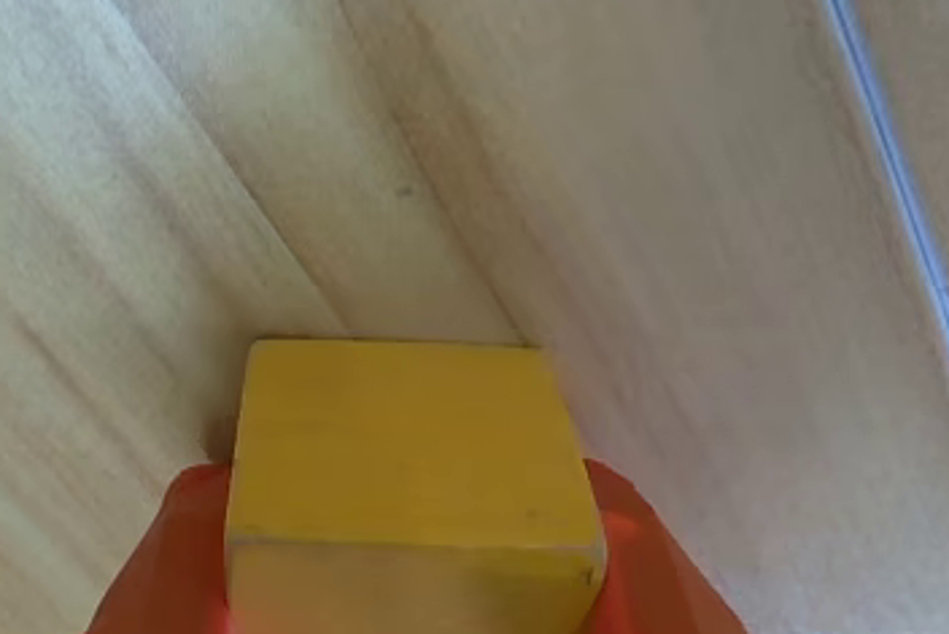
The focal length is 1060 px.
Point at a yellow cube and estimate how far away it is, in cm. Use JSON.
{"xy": [416, 543], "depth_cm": 10.8}
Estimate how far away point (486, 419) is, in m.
0.122
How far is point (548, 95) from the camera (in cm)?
11.9
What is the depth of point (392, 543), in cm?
10.8
